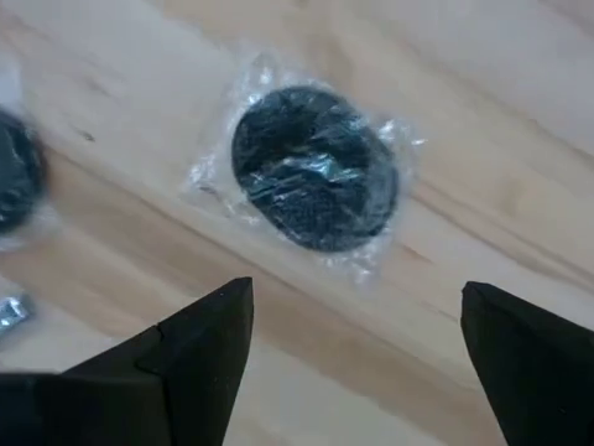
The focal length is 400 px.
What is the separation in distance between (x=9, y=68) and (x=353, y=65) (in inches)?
7.62

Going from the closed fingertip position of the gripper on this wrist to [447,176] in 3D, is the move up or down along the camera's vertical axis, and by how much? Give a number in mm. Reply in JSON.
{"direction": "up", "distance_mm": 45}

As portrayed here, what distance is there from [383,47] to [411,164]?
0.218 feet

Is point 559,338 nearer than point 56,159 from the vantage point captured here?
Yes

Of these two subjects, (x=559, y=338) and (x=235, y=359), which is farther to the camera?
(x=235, y=359)

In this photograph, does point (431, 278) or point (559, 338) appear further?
point (431, 278)

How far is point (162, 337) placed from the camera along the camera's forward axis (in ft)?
0.231

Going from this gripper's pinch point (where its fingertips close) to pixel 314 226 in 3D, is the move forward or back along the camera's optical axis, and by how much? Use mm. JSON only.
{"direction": "forward", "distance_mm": 115}

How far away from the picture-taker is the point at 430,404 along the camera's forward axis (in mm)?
224

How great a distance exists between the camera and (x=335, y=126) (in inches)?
8.66

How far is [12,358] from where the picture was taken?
0.239m

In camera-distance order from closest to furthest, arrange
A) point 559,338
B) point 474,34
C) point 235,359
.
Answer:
1. point 559,338
2. point 235,359
3. point 474,34

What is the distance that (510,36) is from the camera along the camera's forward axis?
21.5 cm

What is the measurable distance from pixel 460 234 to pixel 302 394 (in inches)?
5.04

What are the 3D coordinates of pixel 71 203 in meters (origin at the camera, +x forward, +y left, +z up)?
(0.234, 0.128, 0.011)

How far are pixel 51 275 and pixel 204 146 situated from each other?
115 mm

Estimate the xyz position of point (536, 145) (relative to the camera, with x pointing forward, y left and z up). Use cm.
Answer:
(21.6, -13.5, 4.3)

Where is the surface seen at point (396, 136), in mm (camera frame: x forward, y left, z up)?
(221, -56, 48)

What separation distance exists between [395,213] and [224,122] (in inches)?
4.28

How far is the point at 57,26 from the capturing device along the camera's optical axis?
231 millimetres

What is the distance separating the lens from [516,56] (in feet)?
0.707

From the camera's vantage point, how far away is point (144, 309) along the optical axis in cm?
23.3

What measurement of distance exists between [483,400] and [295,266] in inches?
5.21

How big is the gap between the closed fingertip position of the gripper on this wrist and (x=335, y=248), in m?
0.116

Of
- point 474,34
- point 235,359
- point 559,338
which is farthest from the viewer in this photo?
point 474,34

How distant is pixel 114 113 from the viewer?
231 mm

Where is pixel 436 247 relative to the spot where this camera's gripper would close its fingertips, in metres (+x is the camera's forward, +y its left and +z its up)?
(0.113, -0.062, 0.005)
